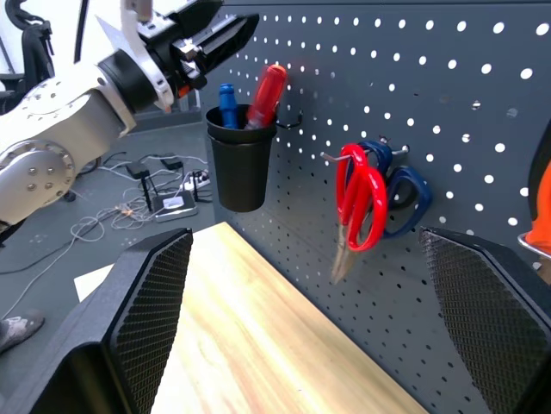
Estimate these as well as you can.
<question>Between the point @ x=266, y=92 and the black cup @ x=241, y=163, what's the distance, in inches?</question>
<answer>Somewhere around 3.1 in.</answer>
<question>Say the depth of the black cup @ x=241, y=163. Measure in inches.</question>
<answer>It's about 14.5 in away.</answer>
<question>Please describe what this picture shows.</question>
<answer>The picture shows a robot workspace in which scissors and a black cup of tools hang on a dark pegboard above a wooden surface, with a white robot arm at the upper left and cables on the floor behind.</answer>
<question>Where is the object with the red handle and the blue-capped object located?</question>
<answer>Inside the black cup.</answer>
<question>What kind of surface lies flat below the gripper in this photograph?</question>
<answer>A light-coloured wooden surface lies below the gripper.</answer>
